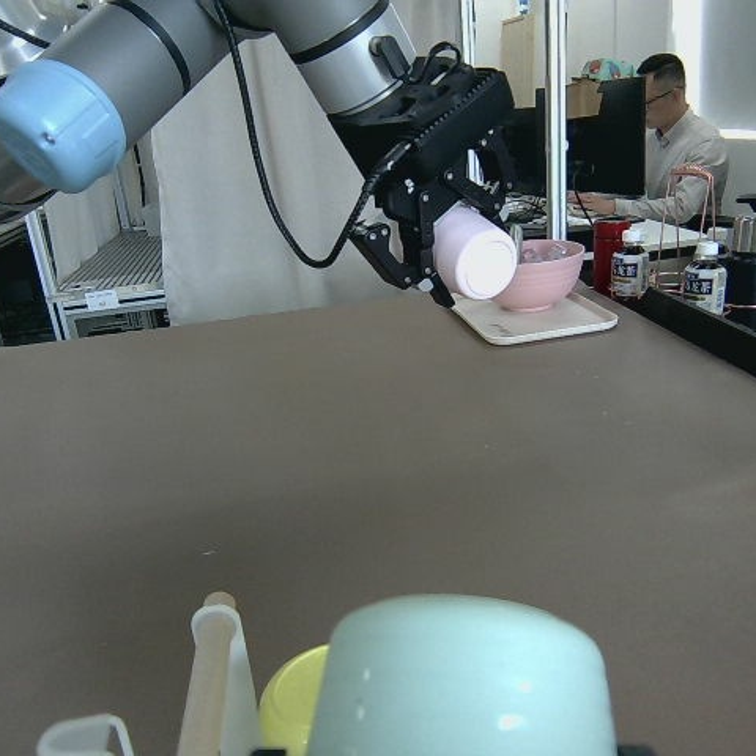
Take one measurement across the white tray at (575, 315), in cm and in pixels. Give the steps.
Real size ≈ 24.2 cm
Edges: (467, 321), (616, 315)
Size in the image = √((616 - 467)² + (321 - 315)²) = 149 px
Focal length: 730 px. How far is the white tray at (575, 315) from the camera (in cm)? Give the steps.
Distance = focal length × real size / size in the image = 730 × 24.2 / 149 = 118.6 cm
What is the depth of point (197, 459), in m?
0.845
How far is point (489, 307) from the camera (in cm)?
130.0
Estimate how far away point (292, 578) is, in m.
0.614
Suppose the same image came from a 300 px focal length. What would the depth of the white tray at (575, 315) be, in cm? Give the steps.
Distance = focal length × real size / size in the image = 300 × 24.2 / 149 = 48.7 cm
